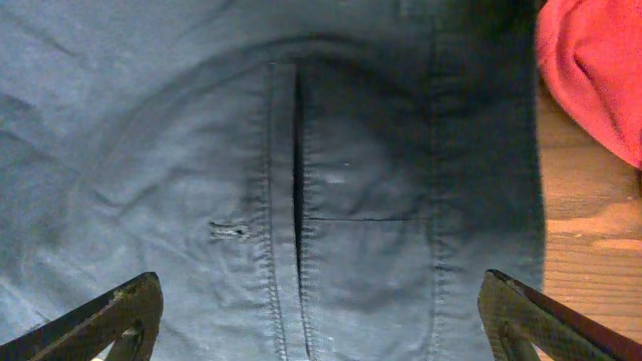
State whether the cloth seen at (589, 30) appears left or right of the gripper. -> right
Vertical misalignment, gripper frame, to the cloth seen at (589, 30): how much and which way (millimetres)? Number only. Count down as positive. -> -72
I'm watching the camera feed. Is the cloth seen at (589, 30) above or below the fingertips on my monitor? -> above
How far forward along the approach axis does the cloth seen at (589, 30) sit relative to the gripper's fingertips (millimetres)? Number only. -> 99
